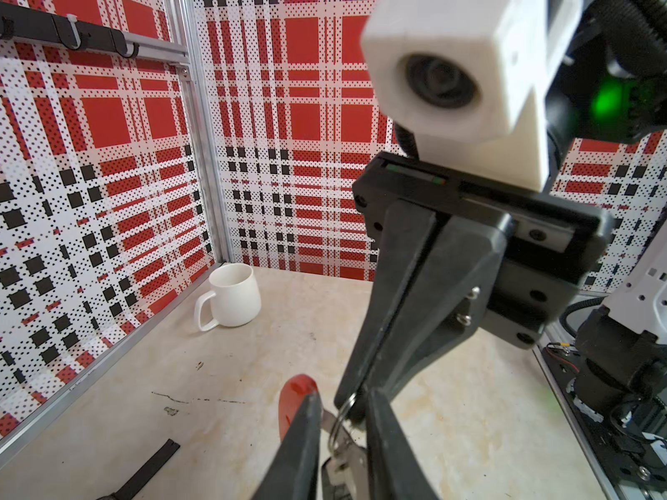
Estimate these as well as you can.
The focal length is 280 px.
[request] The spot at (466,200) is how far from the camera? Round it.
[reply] The depth is 0.11 metres.
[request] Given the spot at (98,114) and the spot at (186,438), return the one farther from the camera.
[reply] The spot at (98,114), I'd say.
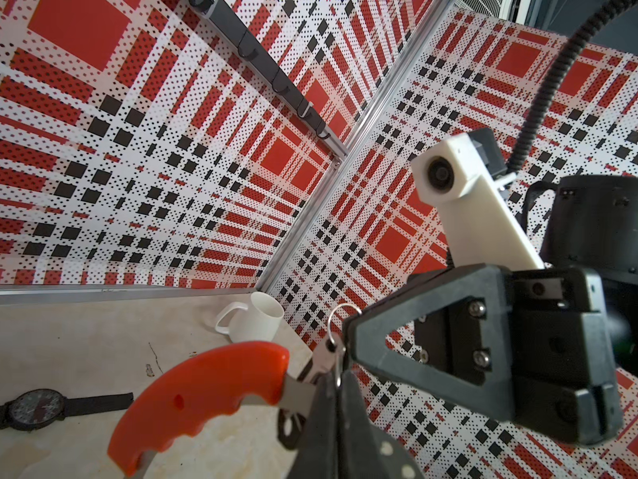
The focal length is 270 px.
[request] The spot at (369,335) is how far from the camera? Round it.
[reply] The depth is 0.11 metres.
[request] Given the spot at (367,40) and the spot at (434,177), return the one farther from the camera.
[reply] The spot at (367,40), I'd say.
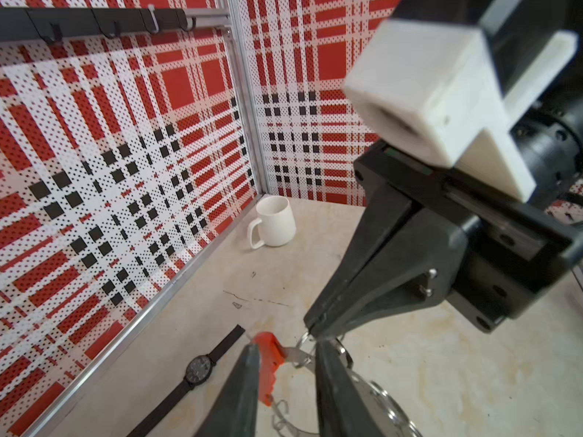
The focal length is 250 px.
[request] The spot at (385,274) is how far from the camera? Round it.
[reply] The depth is 0.11 metres.
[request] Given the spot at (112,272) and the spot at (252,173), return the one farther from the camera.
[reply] The spot at (252,173), I'd say.
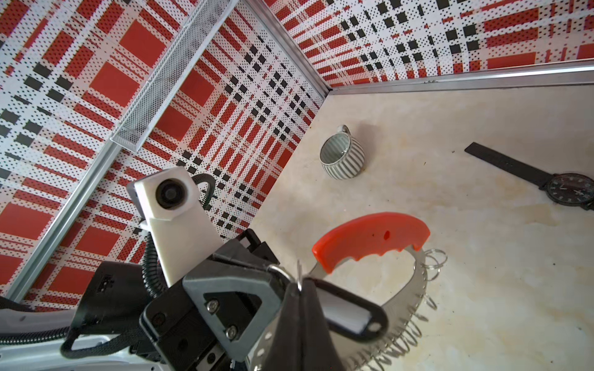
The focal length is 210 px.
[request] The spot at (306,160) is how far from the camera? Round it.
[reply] The depth is 0.67 metres.
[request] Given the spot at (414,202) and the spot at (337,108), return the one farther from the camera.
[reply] The spot at (337,108), I'd say.
